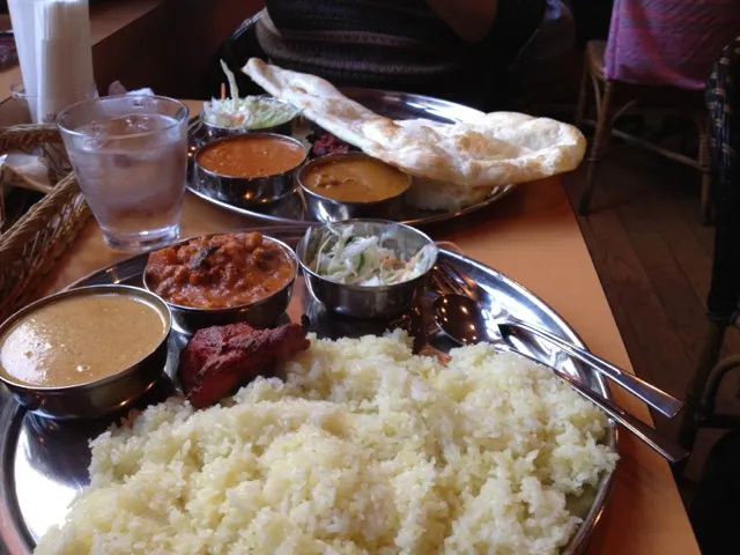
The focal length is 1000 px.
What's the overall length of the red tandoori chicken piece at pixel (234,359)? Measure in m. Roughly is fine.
Approximately 0.07m.
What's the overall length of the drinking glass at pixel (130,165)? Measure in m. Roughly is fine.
Approximately 0.10m.
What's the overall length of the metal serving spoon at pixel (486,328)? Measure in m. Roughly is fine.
Approximately 0.18m.
